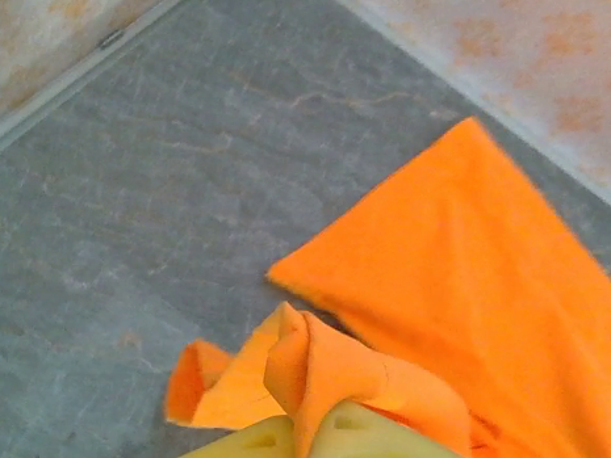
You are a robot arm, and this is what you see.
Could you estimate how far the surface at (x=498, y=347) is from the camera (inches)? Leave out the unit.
17.5
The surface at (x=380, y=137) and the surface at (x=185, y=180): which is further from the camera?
surface at (x=380, y=137)
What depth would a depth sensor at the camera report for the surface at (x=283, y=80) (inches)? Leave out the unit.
20.2
